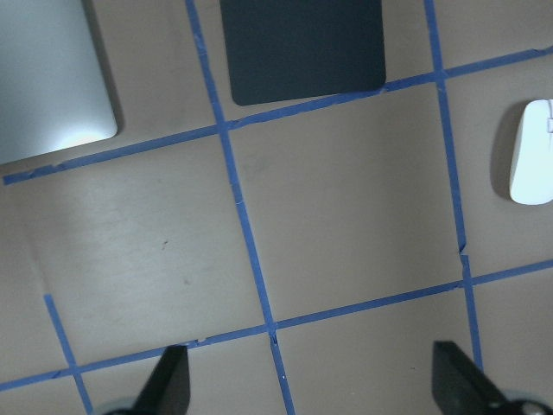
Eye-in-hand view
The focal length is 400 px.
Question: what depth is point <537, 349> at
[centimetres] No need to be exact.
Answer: 49

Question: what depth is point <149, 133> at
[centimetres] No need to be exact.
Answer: 43

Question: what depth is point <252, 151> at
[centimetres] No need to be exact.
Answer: 44

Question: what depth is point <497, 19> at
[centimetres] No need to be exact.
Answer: 42

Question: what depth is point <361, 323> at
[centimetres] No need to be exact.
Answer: 48

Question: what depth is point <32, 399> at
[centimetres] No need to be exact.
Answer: 49

